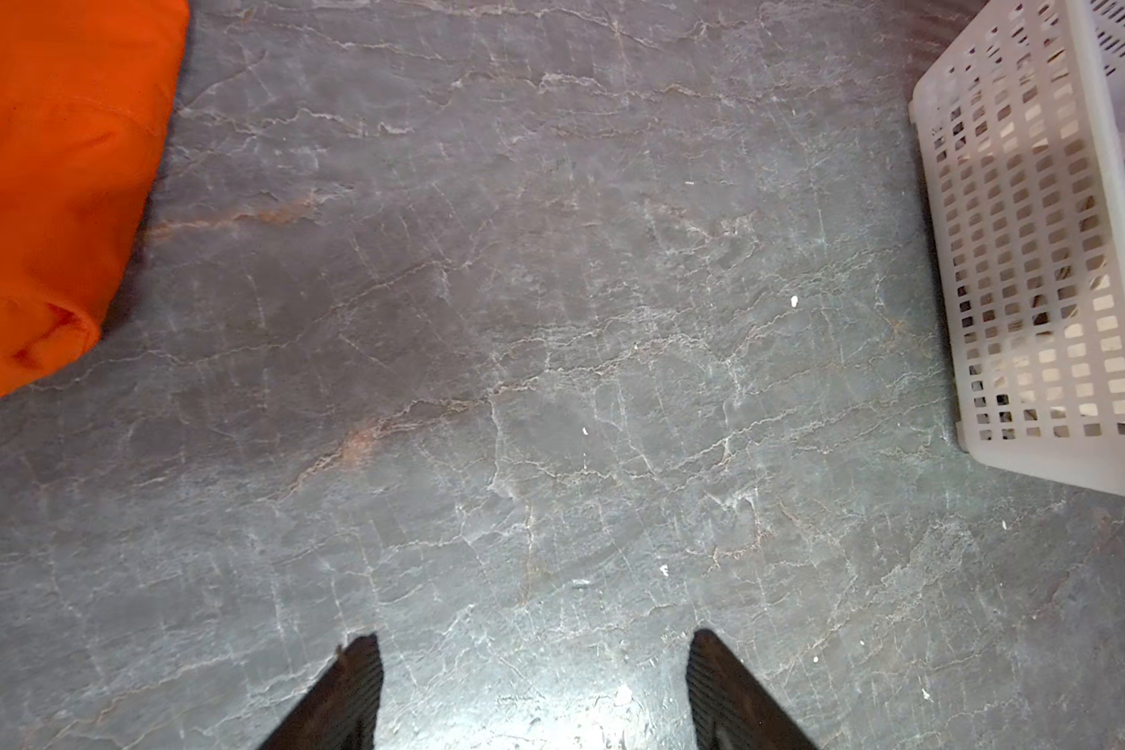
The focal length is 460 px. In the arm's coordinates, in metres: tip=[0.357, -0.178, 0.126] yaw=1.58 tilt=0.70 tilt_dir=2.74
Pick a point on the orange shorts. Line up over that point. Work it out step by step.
Orange shorts: pixel (11, 194)
Going straight down, the gripper lands at: (445, 566)
Gap right in the picture: about -0.151 m
Gap up in the picture: about 0.123 m
Picture right, in the arm's axes = (cos(yaw), sin(yaw)) = (cos(1.58), sin(1.58)) = (-0.009, 1.000)
Picture up, in the arm's axes = (-sin(yaw), cos(yaw)) = (-1.000, -0.009)
Move = gap right * picture right + gap up * picture up = -0.151 * (-0.009, 1.000) + 0.123 * (-1.000, -0.009) = (-0.122, -0.152) m
New position = tip + move = (0.357, -0.178) + (-0.122, -0.152) = (0.235, -0.330) m
Length of the move = sqrt((-0.122)^2 + (-0.152)^2) = 0.195 m
Lined up to begin with (within 0.02 m)? 0.195 >= 0.02, so no
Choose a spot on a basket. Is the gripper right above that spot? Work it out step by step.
Basket: pixel (1025, 278)
Going straight down, the gripper lands at: (445, 566)
Gap right in the picture: about 0.335 m
Gap up in the picture: about 0.146 m
Picture right, in the arm's axes = (cos(yaw), sin(yaw)) = (cos(1.58), sin(1.58)) = (-0.009, 1.000)
Picture up, in the arm's axes = (-sin(yaw), cos(yaw)) = (-1.000, -0.009)
Move = gap right * picture right + gap up * picture up = 0.335 * (-0.009, 1.000) + 0.146 * (-1.000, -0.009) = (-0.149, 0.334) m
New position = tip + move = (0.357, -0.178) + (-0.149, 0.334) = (0.208, 0.156) m
Length of the move = sqrt((-0.149)^2 + 0.334^2) = 0.366 m
Lined up (within 0.02 m)? 0.366 >= 0.02, so no
